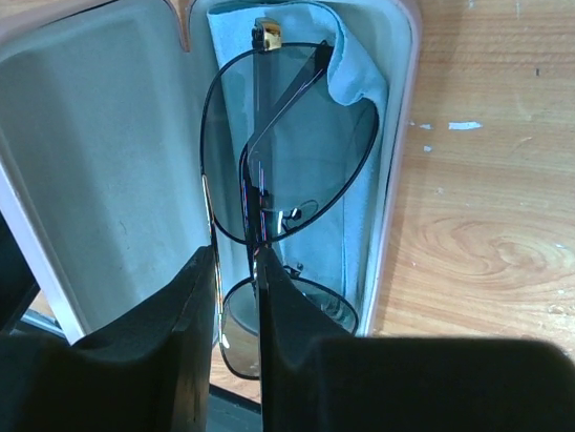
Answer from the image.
Operator: Does the camera see the light blue cloth located at 341,67 at a greater distance than the sunglasses located at 309,161? Return a boolean.
Robot: False
Operator: What is the true 3D distance from the pinkish-grey case located at 88,129 to the light blue cloth located at 341,67? Round it.
Robot: 3 inches.
Operator: is pixel 548,295 more distant from the lens than the pinkish-grey case located at 88,129
Return a boolean.
Robot: True
